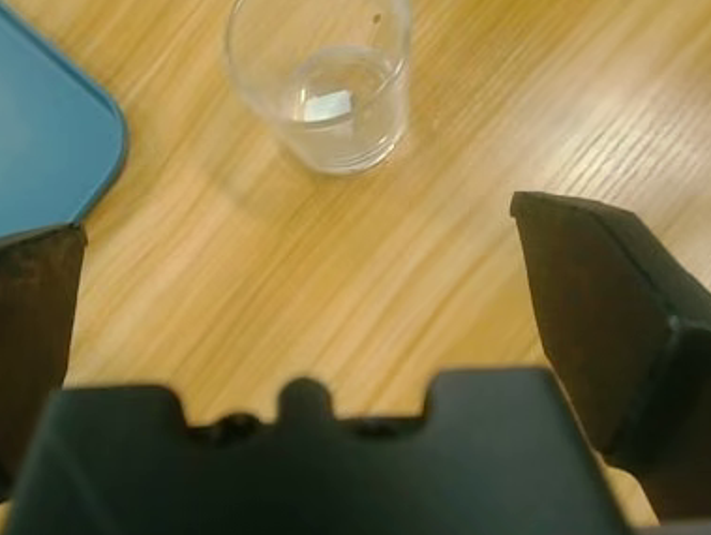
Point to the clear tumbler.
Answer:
[321, 57]

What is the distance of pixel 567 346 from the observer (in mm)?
103

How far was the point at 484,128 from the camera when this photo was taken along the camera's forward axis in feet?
0.932

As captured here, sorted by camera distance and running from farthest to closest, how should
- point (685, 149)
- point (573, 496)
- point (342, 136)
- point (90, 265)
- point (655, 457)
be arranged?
point (90, 265) > point (685, 149) > point (342, 136) > point (655, 457) > point (573, 496)

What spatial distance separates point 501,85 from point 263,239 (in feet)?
0.470

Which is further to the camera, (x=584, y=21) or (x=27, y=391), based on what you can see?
(x=584, y=21)

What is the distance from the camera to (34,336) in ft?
0.305

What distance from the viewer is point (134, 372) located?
11.68 inches

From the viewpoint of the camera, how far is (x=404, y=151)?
11.34 inches

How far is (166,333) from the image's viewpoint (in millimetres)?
296

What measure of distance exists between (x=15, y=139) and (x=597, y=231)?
0.333 meters

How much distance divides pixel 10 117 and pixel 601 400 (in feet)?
1.149

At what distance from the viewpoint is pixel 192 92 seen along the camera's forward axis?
304 millimetres

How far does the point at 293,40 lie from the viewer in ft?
0.981

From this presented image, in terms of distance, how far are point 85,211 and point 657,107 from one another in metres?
0.297

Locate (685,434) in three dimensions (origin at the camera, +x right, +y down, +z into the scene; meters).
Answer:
(0.045, 0.023, 0.082)

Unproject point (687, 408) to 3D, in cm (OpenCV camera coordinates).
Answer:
(4.5, 1.9, 8.1)

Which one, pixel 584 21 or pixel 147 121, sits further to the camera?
pixel 147 121
